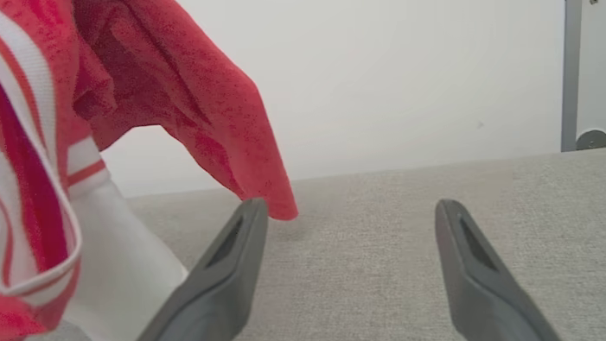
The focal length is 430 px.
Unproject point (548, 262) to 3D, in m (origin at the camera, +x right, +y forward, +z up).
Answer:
(0.141, 0.238, -0.054)

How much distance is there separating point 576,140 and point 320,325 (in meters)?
0.464

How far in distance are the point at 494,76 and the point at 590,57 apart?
0.125 m

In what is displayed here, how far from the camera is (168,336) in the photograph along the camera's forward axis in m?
0.075

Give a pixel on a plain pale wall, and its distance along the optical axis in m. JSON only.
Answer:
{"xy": [398, 0], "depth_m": 0.480}

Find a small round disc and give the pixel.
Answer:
(591, 138)

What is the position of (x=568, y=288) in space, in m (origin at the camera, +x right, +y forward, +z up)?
(0.141, 0.219, -0.063)

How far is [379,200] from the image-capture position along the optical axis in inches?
13.49

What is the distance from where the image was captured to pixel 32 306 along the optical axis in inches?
5.84

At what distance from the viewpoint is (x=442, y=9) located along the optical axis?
1.554ft

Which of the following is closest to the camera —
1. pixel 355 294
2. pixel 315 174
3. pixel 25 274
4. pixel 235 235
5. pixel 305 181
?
pixel 235 235

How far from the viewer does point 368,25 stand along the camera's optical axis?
0.502 metres

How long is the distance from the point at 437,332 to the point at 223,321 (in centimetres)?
16.8

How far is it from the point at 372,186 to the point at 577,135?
0.354 metres

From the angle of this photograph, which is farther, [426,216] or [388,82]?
[388,82]

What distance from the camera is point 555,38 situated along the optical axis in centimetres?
46.1

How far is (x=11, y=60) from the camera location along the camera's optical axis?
0.469 ft

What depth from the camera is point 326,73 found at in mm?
544

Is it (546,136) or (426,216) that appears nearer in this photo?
(426,216)
